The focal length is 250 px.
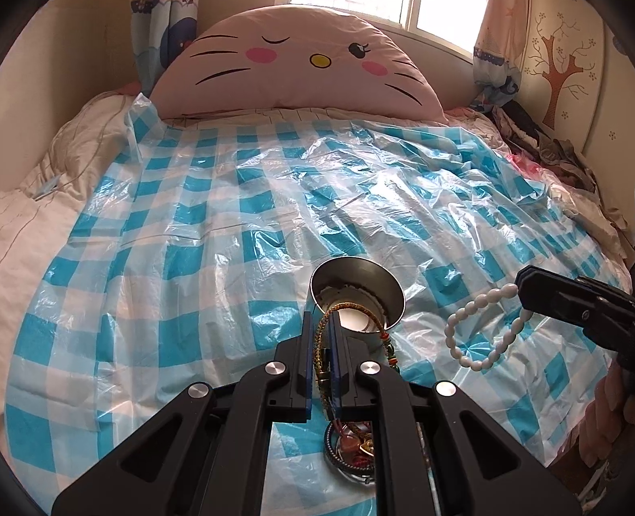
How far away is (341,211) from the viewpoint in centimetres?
38.3

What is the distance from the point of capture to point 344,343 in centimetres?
9.4

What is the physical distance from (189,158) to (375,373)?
602 mm

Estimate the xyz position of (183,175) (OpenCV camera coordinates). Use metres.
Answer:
(-0.279, -0.172, 0.443)

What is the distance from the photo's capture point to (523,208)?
46.7 cm

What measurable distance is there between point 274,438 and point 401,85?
3.330 ft

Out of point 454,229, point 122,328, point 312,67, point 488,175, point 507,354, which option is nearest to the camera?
point 122,328

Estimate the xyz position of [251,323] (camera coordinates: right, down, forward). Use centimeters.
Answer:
(-6.5, 6.5, 23.3)

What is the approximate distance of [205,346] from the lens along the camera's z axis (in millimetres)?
210

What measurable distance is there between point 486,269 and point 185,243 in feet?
1.438

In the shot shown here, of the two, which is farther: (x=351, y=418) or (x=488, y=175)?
(x=488, y=175)

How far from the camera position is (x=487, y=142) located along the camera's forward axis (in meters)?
0.810

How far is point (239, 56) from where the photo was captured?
1.843 ft

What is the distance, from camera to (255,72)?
0.610m

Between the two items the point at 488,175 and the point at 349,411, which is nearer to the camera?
the point at 349,411

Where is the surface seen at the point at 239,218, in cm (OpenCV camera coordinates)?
(-11.3, -5.8, 34.6)

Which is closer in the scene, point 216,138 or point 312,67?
point 216,138

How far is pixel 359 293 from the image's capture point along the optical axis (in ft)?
0.950

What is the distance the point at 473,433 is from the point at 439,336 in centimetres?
23.6

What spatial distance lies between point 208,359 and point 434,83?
141.8 cm

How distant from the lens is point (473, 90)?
983 mm

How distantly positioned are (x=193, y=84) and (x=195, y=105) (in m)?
0.078

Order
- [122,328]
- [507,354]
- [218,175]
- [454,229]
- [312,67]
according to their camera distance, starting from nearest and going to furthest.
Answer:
[122,328] → [507,354] → [454,229] → [218,175] → [312,67]
